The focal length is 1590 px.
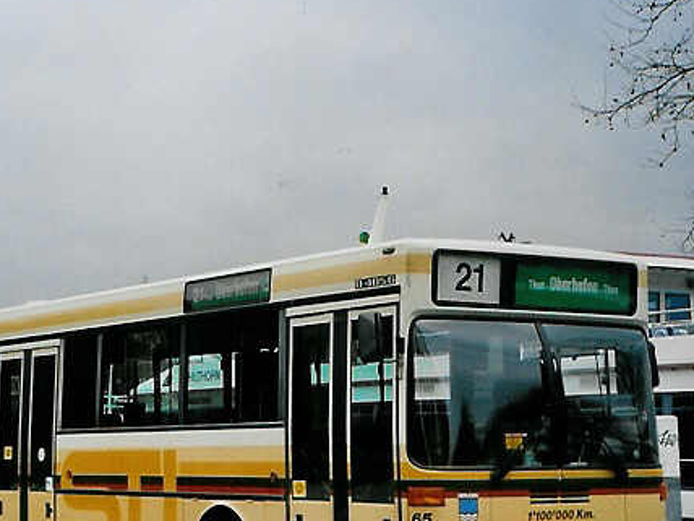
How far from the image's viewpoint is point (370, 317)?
12.2m

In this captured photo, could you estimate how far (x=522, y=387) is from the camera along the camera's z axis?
1203 centimetres

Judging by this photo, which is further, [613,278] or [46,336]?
[46,336]

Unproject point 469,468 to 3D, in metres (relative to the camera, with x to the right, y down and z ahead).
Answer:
(0.89, 1.51, 11.65)

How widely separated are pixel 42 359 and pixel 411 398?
612 cm

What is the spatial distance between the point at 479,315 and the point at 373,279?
84cm

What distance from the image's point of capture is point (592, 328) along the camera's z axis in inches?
496

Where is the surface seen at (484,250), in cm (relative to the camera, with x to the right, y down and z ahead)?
(103, -7, 1214)

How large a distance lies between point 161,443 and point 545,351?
4041 millimetres

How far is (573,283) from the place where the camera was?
1260cm

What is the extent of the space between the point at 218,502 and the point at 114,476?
1919 mm

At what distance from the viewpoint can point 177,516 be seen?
1419 centimetres

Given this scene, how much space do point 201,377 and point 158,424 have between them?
2.72 feet

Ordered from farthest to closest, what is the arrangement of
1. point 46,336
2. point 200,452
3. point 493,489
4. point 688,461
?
point 688,461 > point 46,336 > point 200,452 > point 493,489

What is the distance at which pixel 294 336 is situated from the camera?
42.6 feet

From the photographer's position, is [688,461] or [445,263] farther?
[688,461]

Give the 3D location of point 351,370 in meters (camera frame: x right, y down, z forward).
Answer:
(0.03, 0.85, 12.30)

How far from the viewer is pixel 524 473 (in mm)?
11846

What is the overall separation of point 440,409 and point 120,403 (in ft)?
14.8

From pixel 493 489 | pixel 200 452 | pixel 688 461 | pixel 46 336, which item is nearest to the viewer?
pixel 493 489

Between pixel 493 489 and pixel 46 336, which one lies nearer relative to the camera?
pixel 493 489

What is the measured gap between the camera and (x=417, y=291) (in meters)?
11.9

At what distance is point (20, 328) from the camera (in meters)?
17.2
